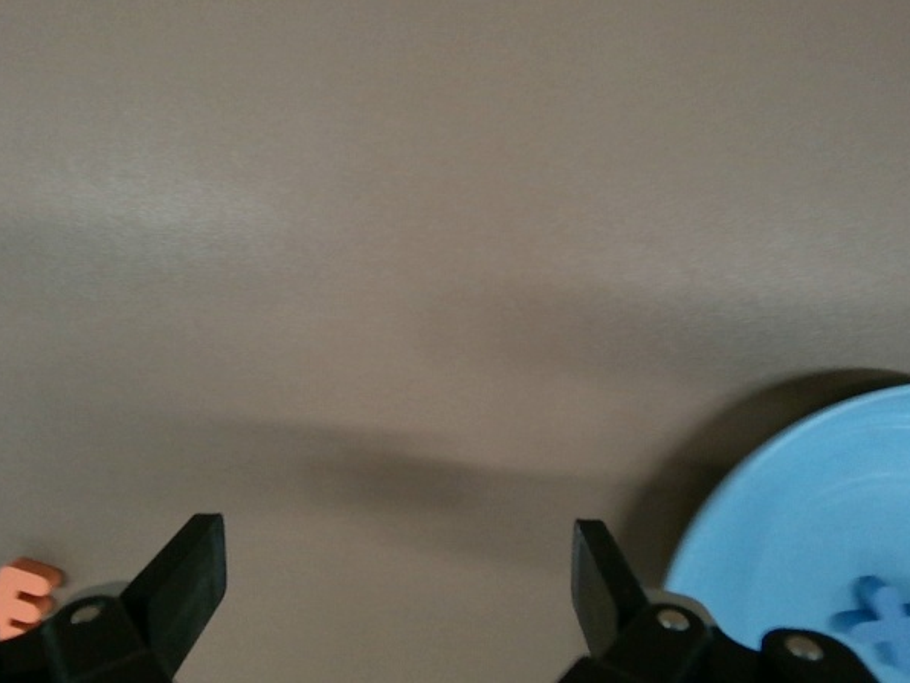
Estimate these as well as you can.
[request] if the hand moves 3 centimeters straight ahead, does it still fall short of the blue plus at pixel column 878, row 616
[reply] yep
[request] The blue plate at pixel column 800, row 501: how far in front of the fingers, along the direction the hand points? Answer in a sentence.
[reply] The fingertips would draw level with the blue plate at pixel column 800, row 501 after a forward move of 5.9 centimeters.
[request] how far left-right is the blue plus at pixel column 878, row 616 relative to the hand
Answer in a sentence.
[reply] To be in line with the blue plus at pixel column 878, row 616, the fingertips should slide 17.8 centimeters right.
